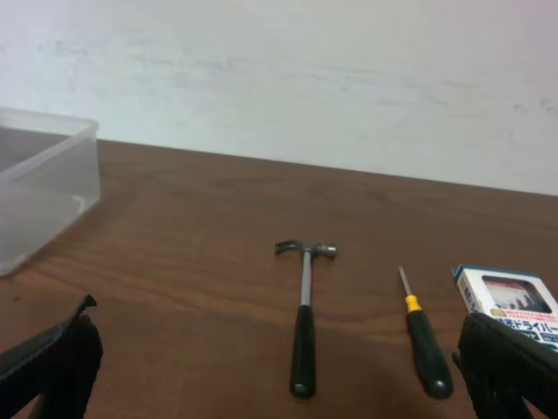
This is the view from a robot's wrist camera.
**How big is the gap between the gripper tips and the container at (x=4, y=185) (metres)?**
0.320

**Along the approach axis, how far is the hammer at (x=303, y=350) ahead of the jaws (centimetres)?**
14.6

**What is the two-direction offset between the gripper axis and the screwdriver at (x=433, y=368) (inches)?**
right: 4.6; down: 6.1

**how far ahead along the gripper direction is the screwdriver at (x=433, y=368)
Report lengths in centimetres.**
13.5

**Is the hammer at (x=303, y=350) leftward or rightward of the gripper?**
right

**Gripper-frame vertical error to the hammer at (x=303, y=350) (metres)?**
down: 0.149

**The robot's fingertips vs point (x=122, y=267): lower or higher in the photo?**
lower

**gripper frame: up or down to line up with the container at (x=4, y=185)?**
down

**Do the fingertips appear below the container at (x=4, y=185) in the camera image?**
yes

